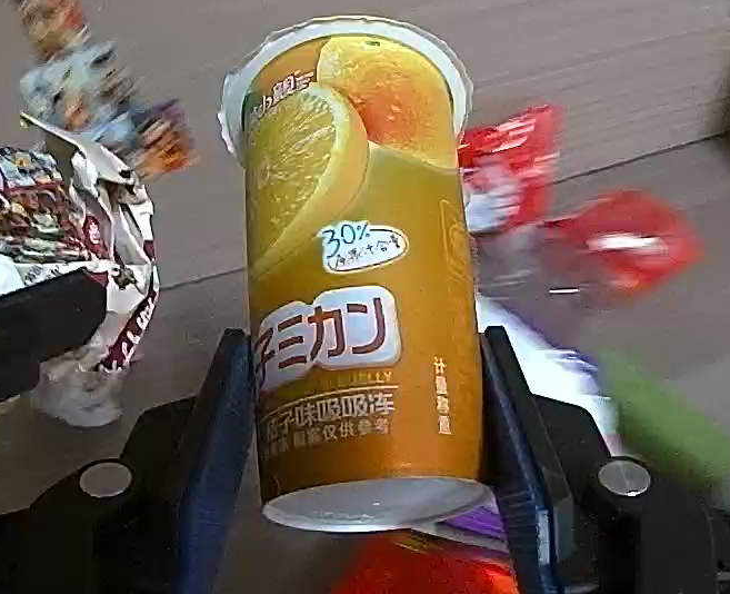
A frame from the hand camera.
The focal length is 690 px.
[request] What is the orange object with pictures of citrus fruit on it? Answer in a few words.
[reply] A fruit jelly cup
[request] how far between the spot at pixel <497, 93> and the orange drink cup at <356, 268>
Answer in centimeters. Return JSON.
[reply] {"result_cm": 30.3}
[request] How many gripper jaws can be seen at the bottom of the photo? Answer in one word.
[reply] Two
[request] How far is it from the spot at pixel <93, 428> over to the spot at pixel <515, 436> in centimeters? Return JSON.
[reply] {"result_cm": 31.2}
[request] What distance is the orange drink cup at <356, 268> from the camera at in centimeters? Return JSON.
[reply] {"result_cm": 10.5}
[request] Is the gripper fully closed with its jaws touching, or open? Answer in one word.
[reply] Open
